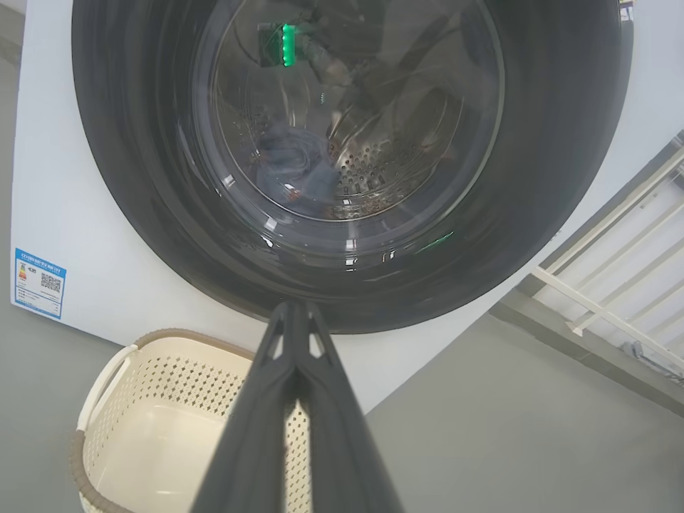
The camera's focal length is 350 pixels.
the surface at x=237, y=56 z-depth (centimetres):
32.1
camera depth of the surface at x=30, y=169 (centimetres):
34.7
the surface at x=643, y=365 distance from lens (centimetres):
176.6
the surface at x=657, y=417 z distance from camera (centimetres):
167.2
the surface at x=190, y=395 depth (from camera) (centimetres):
49.9
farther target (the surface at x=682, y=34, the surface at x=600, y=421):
surface at x=600, y=421
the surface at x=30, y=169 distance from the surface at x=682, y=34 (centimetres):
64.6
